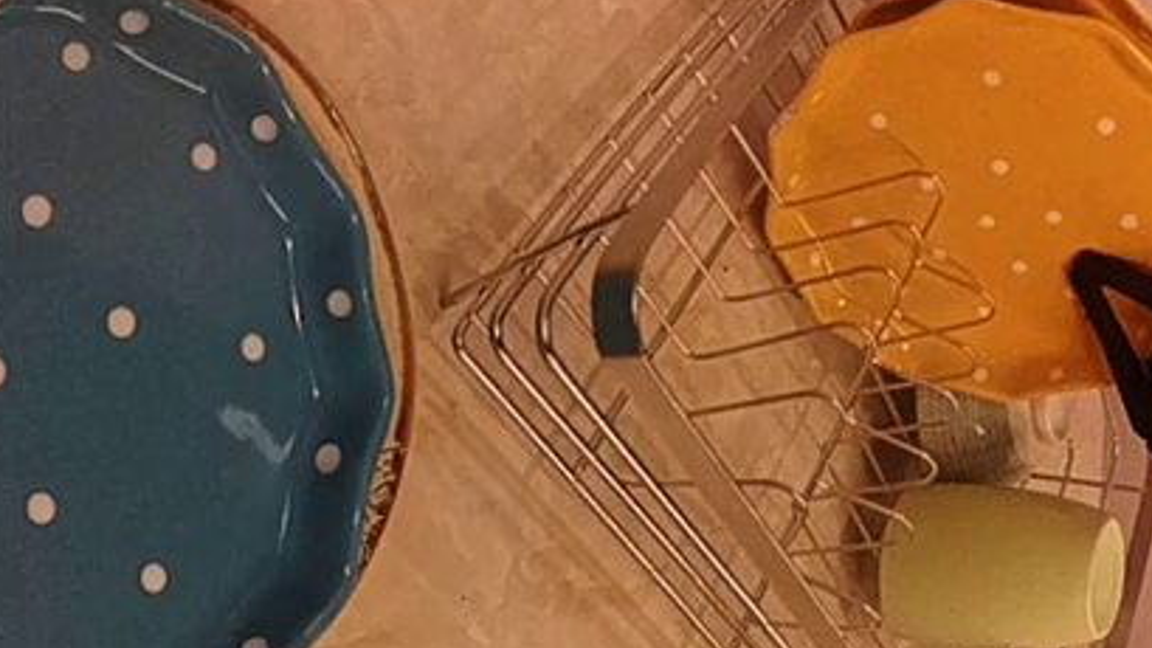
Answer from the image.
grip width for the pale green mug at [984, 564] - 0.072 meters
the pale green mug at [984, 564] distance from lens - 0.426 meters
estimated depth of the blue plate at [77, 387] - 0.199 meters
